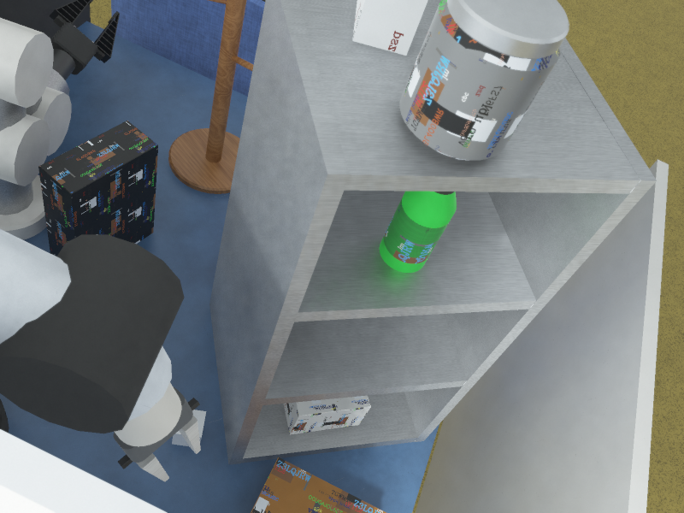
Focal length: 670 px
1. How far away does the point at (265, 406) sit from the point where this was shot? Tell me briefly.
Close to 35.9 inches.
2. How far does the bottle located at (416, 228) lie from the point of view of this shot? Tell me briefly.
23.7 inches.
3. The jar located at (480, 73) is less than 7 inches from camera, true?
No
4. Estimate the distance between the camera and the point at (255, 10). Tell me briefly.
Close to 51.4 inches.
